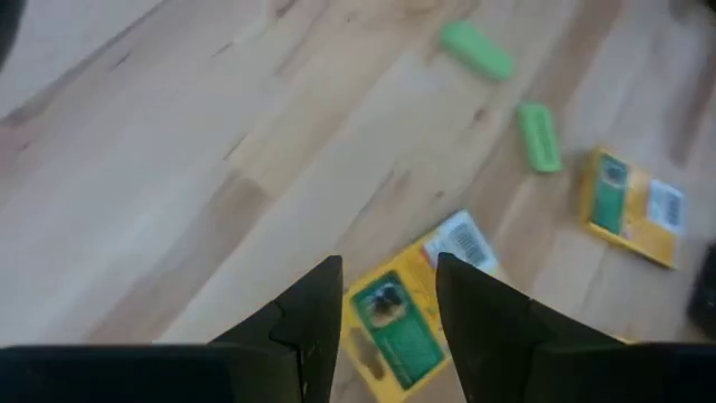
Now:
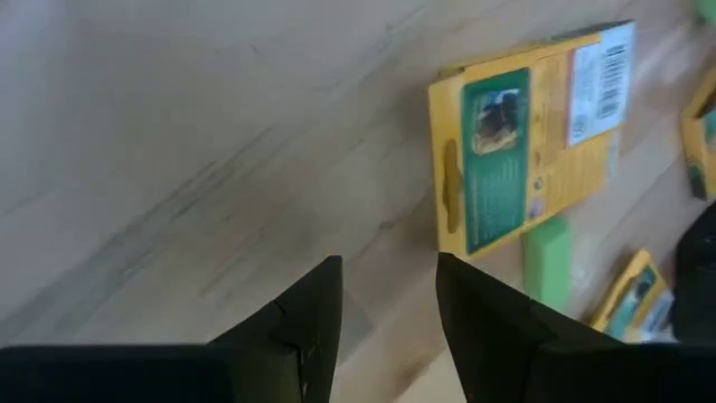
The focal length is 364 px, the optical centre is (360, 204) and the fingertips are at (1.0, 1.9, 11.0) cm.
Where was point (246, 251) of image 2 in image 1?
out of view
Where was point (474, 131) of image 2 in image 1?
[370, 315]
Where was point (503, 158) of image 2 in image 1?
[401, 322]
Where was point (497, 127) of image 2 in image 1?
[386, 307]
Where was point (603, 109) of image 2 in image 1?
[477, 260]
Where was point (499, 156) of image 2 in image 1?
[397, 322]
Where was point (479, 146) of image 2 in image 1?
[378, 322]
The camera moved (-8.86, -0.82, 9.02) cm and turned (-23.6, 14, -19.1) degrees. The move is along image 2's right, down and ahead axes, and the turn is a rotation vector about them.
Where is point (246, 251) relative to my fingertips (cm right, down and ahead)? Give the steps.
In image 1: out of view, so can't triangulate
Depth by eye ≈ 10.1 cm
Right of the camera = (x − centre x) × depth ÷ focal length = (246 − 360) × 10.1 ÷ 364 = -3.2 cm
Down from the camera = (y − centre y) × depth ÷ focal length = (251 − 204) × 10.1 ÷ 364 = 1.3 cm
From the fingertips = (right, down, depth) − fingertips = (-3.2, 1.3, 10.1) − (1.0, 1.9, 11.0) = (-4.2, -0.6, -0.9) cm
Between the fingers? maybe
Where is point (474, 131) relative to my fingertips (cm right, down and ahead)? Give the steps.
In image 1: (370, 315)
Lens distortion: small
Corrected for the turn = (370, 315) rotated by (23.6, -14, 19.1) degrees = (269, 147)
Parallax in x = 269 − 474 = -205 px
Pixels from centre = 269 − 360 = -91 px
Depth = (focal length × move right − pixels from centre × move ahead) ÷ parallax = (364 × (-8.86) − (-91) × 9.02) ÷ (-205) = (-3225.04 − (-820.82)) ÷ (-205) = -2404.22 ÷ (-205) = 11.7 cm
Right of the camera = (x − centre x) × depth ÷ focal length = (474 − 360) × 11.7 ÷ 364 = 3.7 cm
Down from the camera = (y − centre y) × depth ÷ focal length = (131 − 204) × 11.7 ÷ 364 = -2.3 cm
From the fingertips = (right, down, depth) − fingertips = (3.7, -2.3, 11.7) − (1.0, 1.9, 11.0) = (2.7, -4.2, 0.7) cm
Between the fingers? no
